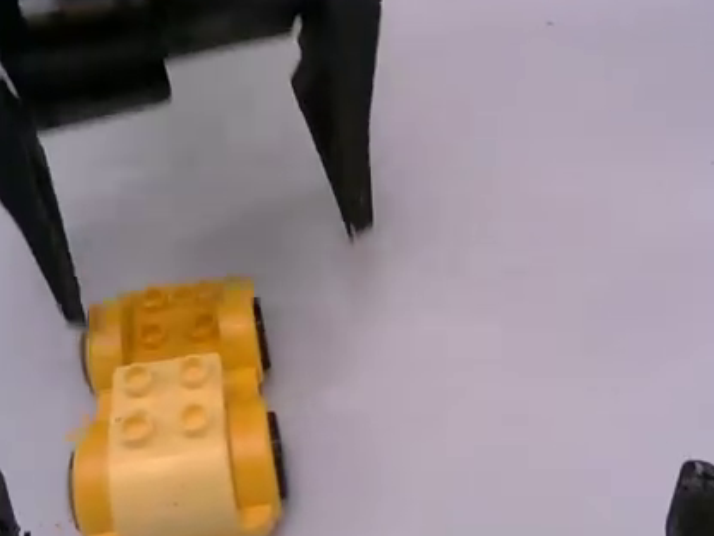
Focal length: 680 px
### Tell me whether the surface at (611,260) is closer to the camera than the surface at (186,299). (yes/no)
No.

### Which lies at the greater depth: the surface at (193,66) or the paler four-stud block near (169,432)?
The farther one is the surface at (193,66).

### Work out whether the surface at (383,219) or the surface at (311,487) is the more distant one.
That's the surface at (383,219).

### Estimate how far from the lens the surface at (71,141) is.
0.340 m or so.

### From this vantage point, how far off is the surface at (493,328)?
Roughly 0.258 m.

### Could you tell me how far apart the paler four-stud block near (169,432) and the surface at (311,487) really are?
About 0.055 m apart.

